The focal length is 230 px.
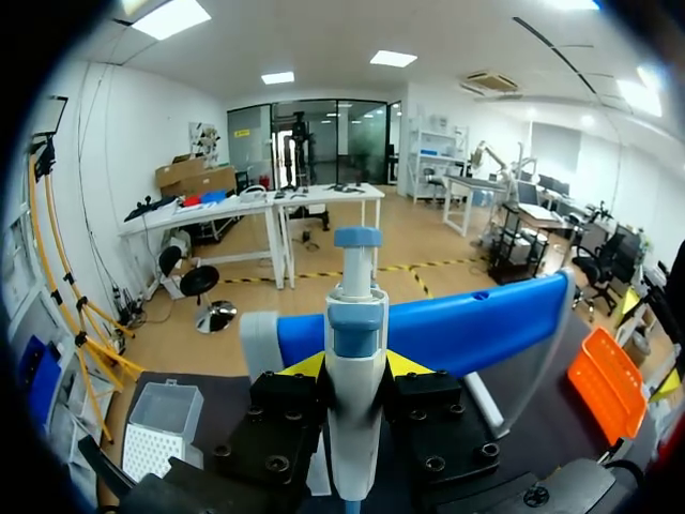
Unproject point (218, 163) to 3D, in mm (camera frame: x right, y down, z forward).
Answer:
(-2956, -2303, 3984)

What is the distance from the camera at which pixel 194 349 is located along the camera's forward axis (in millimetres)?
1237

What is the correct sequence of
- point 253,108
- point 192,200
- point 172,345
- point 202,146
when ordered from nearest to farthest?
point 172,345
point 192,200
point 202,146
point 253,108

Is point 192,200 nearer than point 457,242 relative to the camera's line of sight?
Yes

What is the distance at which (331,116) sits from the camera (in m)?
4.628

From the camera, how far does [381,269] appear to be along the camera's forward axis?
6.982ft

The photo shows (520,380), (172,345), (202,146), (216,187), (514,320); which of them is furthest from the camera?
(202,146)

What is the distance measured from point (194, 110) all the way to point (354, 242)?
4.610 meters

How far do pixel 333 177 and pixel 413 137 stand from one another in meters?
2.282

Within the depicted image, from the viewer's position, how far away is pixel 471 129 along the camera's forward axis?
12.594ft

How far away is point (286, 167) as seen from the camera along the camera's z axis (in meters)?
2.720

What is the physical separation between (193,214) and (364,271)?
174.6 centimetres

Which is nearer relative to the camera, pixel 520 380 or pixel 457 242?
pixel 520 380

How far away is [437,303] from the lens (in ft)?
0.449

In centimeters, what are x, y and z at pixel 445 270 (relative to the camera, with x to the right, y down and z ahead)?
(91.3, 2.5, 211.6)

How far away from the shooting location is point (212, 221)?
2.459m

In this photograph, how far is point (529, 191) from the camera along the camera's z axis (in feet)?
5.243

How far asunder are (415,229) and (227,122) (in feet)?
16.829

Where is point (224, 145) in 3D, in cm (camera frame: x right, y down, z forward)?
(-305.3, -290.9, 417.4)

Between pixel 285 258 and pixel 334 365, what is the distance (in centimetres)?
215.7

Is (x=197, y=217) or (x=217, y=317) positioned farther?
(x=217, y=317)

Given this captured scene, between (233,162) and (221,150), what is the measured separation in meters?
0.639

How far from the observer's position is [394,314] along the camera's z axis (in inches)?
5.16
